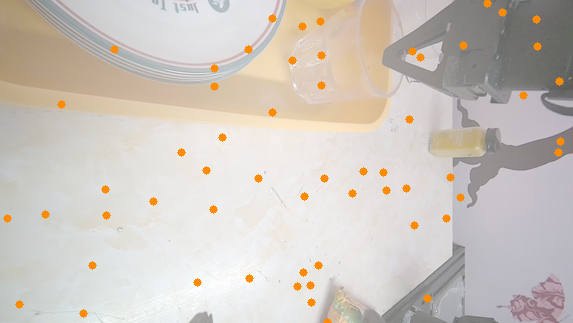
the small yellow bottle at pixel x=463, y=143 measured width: 5.2 cm.
